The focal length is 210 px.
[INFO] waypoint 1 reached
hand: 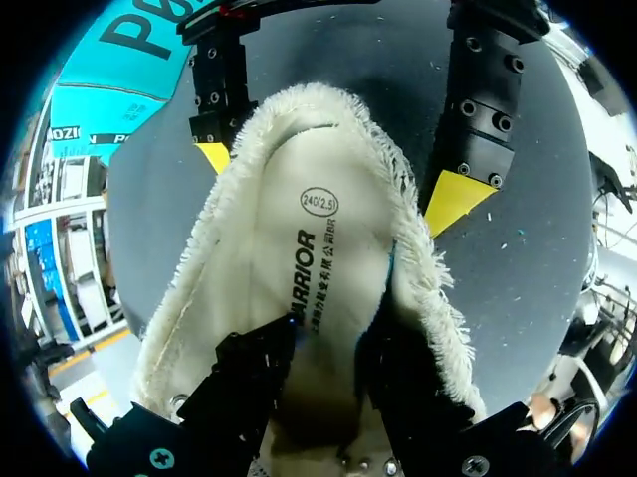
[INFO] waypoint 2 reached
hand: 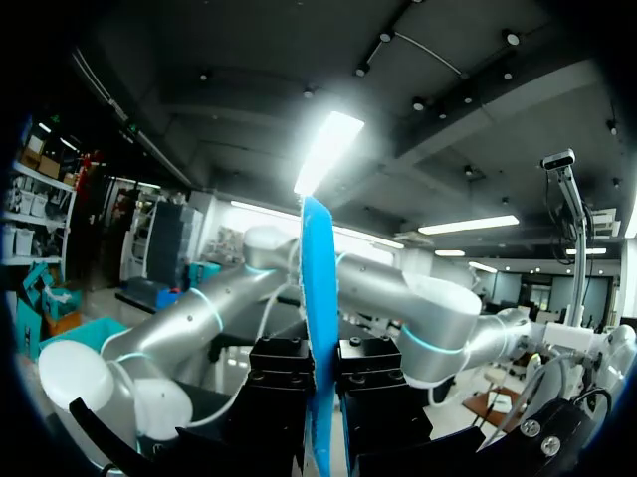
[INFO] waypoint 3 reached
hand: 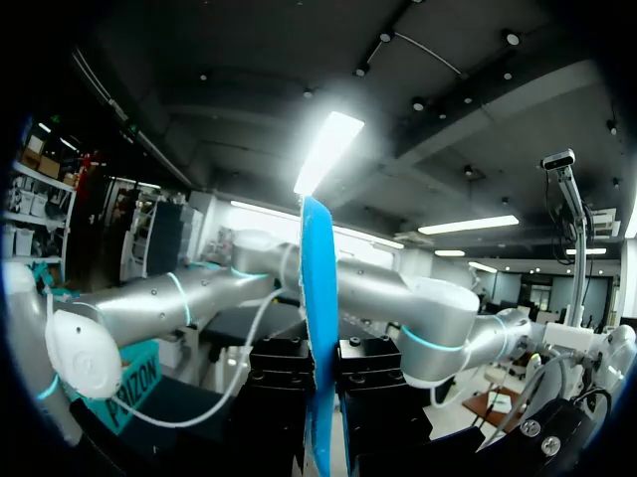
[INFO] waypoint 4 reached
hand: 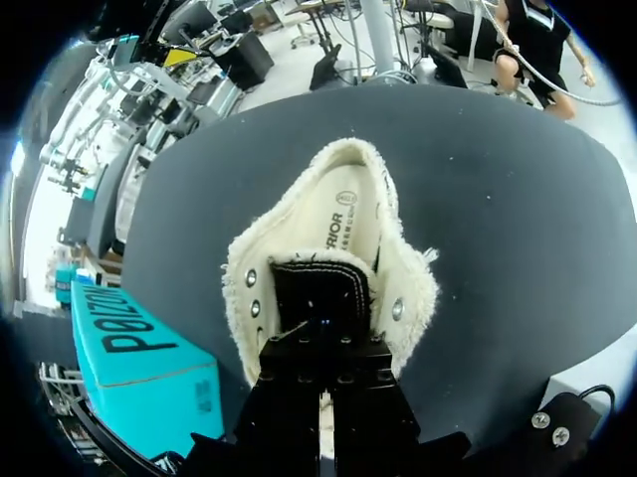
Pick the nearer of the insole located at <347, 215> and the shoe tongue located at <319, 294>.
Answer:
It's the shoe tongue.
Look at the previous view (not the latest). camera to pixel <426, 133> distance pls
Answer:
I'd say 2094 mm.
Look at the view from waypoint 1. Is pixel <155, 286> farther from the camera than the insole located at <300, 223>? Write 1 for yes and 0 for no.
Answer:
1
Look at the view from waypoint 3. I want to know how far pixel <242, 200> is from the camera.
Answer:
Estimated at 6090 mm.
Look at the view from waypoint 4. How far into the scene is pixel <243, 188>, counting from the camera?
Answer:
Roughly 236 mm from the viewpoint.
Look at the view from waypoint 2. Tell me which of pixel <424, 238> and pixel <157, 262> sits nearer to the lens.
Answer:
The closer one is pixel <157, 262>.
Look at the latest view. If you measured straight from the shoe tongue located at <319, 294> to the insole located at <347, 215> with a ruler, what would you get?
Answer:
Estimated: 69 mm.
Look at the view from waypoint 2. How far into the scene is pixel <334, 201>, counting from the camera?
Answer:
5624 mm, roughly.
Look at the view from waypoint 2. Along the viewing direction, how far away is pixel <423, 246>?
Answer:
That's 6999 mm.
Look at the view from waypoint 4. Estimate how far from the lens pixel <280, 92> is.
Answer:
I'd estimate 1415 mm.
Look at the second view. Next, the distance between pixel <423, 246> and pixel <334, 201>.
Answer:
Roughly 3726 mm in a straight line.
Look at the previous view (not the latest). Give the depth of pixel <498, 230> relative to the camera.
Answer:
That's 4098 mm.
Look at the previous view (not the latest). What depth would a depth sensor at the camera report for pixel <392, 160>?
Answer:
About 2875 mm.
